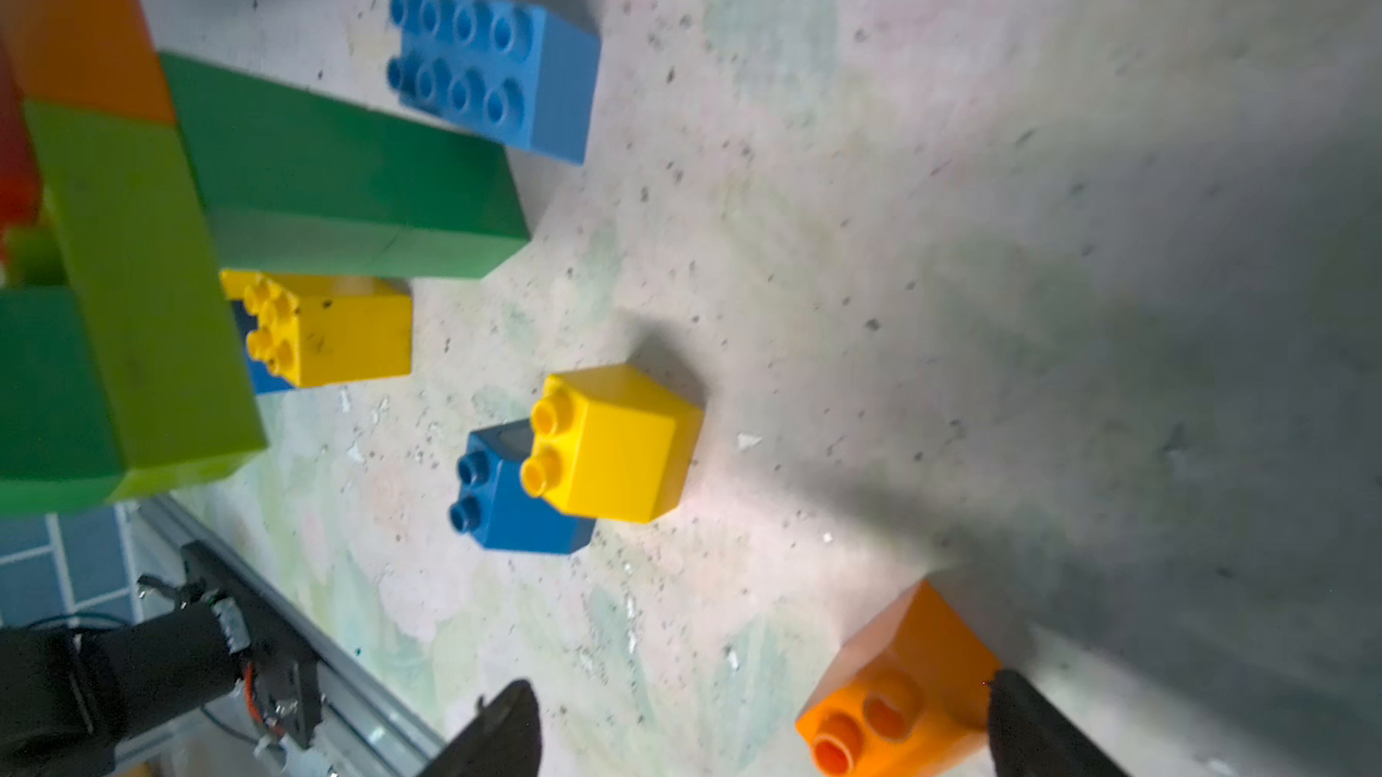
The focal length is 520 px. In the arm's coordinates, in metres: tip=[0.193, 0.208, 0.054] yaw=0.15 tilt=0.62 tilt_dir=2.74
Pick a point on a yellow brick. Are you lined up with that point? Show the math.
Yellow brick: pixel (616, 429)
Spot straight below the gripper: (843, 592)
Error right in the picture ≈ -0.053 m
Error up in the picture ≈ 0.037 m
Picture right, in the arm's axes = (cos(yaw), sin(yaw)) = (cos(0.15), sin(0.15)) = (0.989, 0.149)
Picture up, in the arm's axes = (-sin(yaw), cos(yaw)) = (-0.149, 0.989)
Move = error right * picture right + error up * picture up = -0.053 * (0.989, 0.149) + 0.037 * (-0.149, 0.989) = (-0.058, 0.029) m
New position = tip + move = (0.193, 0.208) + (-0.058, 0.029) = (0.135, 0.237) m
Length of the move = sqrt((-0.058)^2 + 0.029^2) = 0.065 m
Lined up (within 0.02 m)? 0.065 >= 0.02, so no
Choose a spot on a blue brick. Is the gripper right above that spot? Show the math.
Blue brick: pixel (498, 65)
Spot straight below the gripper: (843, 592)
Error right in the picture ≈ -0.094 m
Error up in the picture ≈ 0.126 m
Picture right, in the arm's axes = (cos(yaw), sin(yaw)) = (cos(0.15), sin(0.15)) = (0.989, 0.149)
Picture up, in the arm's axes = (-sin(yaw), cos(yaw)) = (-0.149, 0.989)
Move = error right * picture right + error up * picture up = -0.094 * (0.989, 0.149) + 0.126 * (-0.149, 0.989) = (-0.112, 0.111) m
New position = tip + move = (0.193, 0.208) + (-0.112, 0.111) = (0.081, 0.319) m
Length of the move = sqrt((-0.112)^2 + 0.111^2) = 0.158 m
Lined up (within 0.02 m)? 0.158 >= 0.02, so no
